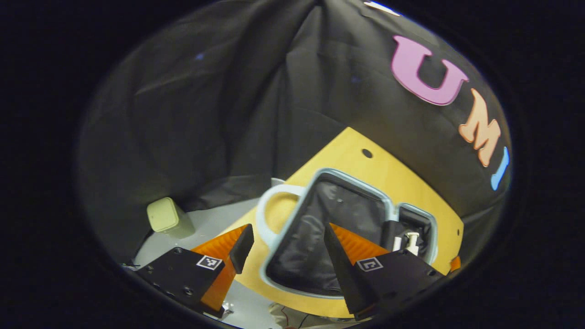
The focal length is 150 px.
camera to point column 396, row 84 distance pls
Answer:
approx. 36.5 centimeters
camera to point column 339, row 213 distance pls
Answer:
approx. 29.0 centimeters
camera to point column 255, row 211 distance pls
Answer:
approx. 28.8 centimeters
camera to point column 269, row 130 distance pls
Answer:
approx. 73.5 centimeters
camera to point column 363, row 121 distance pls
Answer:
approx. 59.3 centimeters
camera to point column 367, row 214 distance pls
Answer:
approx. 29.2 centimeters
